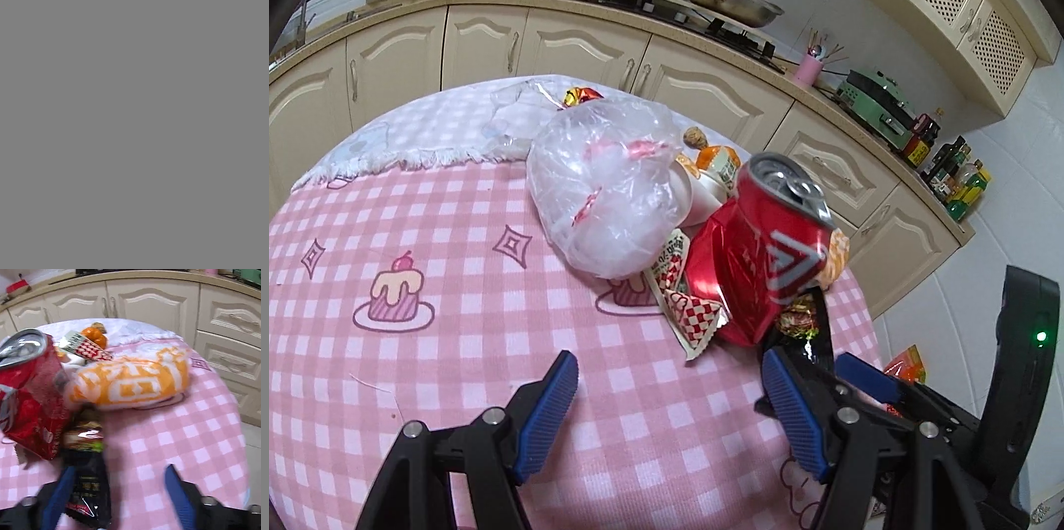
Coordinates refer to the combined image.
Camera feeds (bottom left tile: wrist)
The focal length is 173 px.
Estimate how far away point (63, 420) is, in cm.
13.6
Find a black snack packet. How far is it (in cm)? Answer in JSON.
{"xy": [87, 475], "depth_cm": 11.1}
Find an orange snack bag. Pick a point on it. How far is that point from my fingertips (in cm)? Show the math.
Where the fingertips would meet: at (121, 471), depth ≈ 12.9 cm
Orange snack bag: at (132, 382), depth ≈ 13.3 cm
Ahead = object depth − fingertip depth = 13.3 − 12.9 = 0.4 cm
Right of the fingertips ≈ 0.9 cm
Down from the fingertips ≈ -6.9 cm
Distance = √(ahead² + right² + down²) = √(0.4² + 0.9² + (-6.9)²) = 7.0 cm
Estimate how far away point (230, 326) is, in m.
0.527
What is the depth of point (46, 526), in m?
0.062
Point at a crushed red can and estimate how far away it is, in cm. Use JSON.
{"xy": [23, 391], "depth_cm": 9.7}
